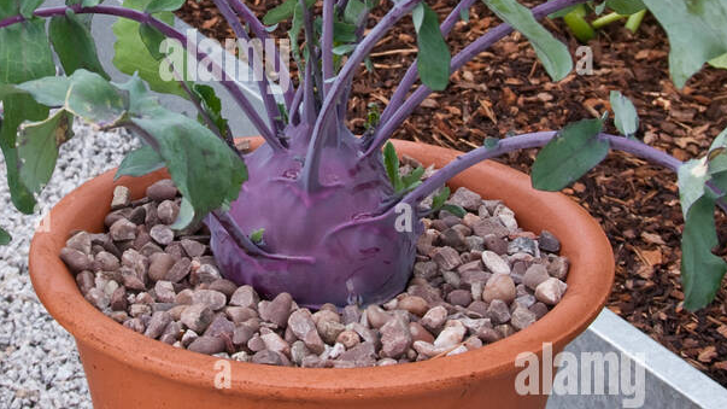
- nearer the camera, the plant pot rim at column 336, row 379 or the spot at column 493, row 210: plant pot rim at column 336, row 379
- real distance the purple kohlrabi bulb at column 318, row 226 to the plant pot rim at column 336, row 379 (m): 0.10
- depth of the purple kohlrabi bulb (m): 1.09
